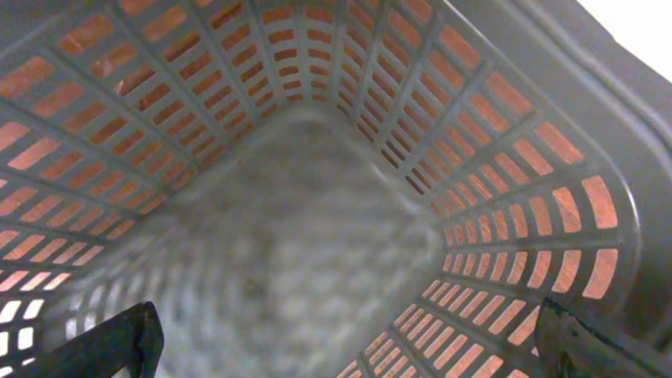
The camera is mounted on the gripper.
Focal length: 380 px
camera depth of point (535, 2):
150 millimetres.
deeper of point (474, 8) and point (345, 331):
Point (345, 331).
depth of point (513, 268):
243 millimetres.
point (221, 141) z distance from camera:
360 millimetres.
